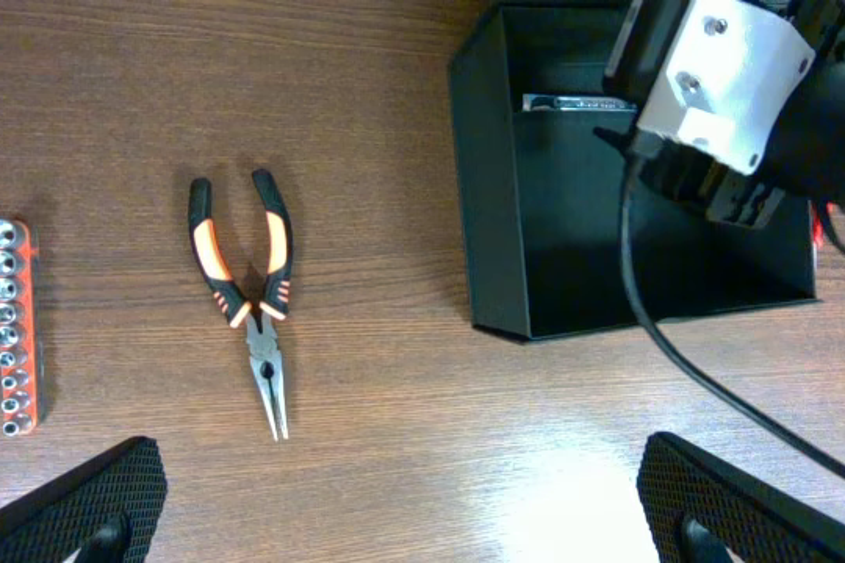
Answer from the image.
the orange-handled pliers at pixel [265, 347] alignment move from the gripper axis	left 8.4 centimetres; down 9.8 centimetres
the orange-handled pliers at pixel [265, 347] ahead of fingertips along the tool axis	18.6 centimetres
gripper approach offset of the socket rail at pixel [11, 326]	16.6 centimetres
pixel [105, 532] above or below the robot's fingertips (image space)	below
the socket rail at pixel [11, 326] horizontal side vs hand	left
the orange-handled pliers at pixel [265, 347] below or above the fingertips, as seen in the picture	above
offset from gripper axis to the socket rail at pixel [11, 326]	left 21.5 centimetres; down 7.1 centimetres
